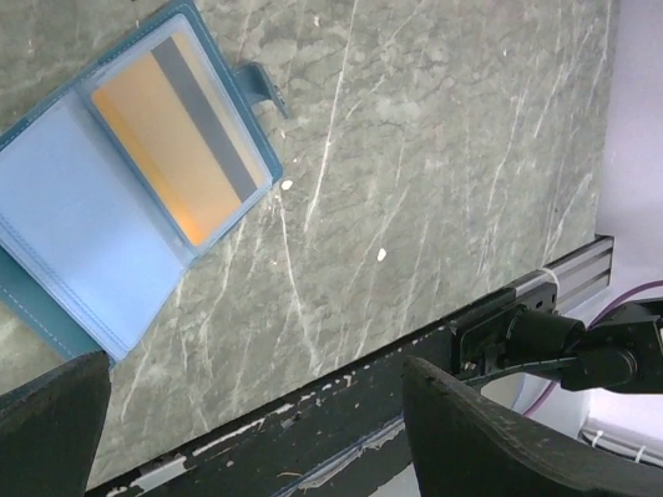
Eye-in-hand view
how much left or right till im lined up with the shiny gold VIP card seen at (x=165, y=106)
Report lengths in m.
left 0.045m

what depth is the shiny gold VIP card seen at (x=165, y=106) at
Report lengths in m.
0.244m

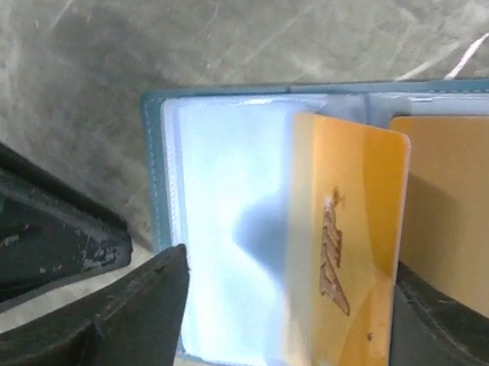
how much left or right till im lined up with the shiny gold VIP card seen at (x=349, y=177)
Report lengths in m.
right 0.020m

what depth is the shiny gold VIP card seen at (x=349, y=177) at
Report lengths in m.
0.130m

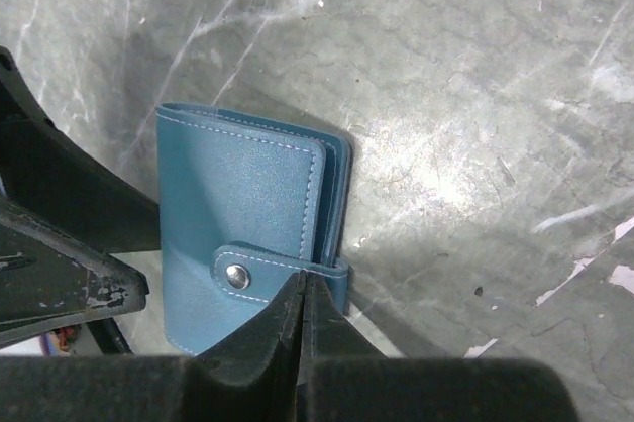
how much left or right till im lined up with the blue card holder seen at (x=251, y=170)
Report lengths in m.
left 0.019m

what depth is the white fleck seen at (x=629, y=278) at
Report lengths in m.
0.097m

